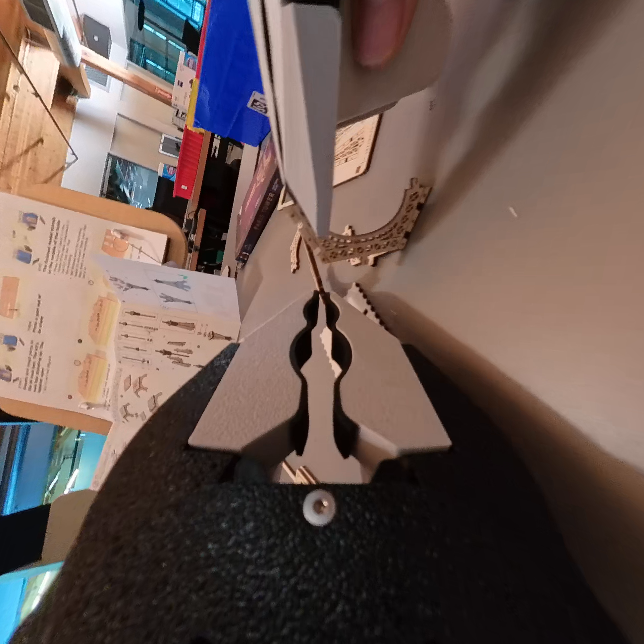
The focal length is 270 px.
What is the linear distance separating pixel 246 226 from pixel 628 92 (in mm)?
354

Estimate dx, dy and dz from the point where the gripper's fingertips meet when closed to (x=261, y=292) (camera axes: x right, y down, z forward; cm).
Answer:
(-7.1, -2.1, 16.7)

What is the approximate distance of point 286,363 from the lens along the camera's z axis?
3.45 inches

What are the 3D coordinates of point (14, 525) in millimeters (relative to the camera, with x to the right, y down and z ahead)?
(-1422, 940, 1251)

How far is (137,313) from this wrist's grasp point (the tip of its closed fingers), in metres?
0.330

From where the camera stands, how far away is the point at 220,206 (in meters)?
1.796

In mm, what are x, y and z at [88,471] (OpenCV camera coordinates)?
(-4238, 2701, 4895)

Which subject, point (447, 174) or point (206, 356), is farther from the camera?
point (206, 356)

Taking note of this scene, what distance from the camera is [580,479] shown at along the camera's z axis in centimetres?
6.8

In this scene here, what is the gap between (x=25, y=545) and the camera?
1.290 metres

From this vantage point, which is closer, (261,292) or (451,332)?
(451,332)

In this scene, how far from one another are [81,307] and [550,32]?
52.0cm

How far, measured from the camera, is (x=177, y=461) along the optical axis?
0.061m

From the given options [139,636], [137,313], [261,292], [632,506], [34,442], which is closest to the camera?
[139,636]

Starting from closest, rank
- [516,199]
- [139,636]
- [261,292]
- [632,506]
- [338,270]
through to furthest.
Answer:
[139,636] → [632,506] → [516,199] → [338,270] → [261,292]

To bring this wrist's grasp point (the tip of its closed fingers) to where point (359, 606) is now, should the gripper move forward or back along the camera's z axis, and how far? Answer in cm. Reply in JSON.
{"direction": "back", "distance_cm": 11.3}

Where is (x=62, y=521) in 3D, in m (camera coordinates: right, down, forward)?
(-1.325, 1.017, 1.378)

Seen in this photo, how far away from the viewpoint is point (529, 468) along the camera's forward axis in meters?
0.077

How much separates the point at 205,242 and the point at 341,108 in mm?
1727

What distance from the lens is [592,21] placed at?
8.2 cm

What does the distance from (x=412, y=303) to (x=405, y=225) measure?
37 millimetres

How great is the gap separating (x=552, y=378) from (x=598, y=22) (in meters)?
0.106

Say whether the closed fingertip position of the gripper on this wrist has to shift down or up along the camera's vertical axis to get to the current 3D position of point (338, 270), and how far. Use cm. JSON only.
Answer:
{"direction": "up", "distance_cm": 2.0}

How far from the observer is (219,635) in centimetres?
3.7

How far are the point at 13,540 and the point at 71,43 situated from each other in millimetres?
6255

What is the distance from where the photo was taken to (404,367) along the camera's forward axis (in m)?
0.087

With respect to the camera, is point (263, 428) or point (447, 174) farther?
point (447, 174)
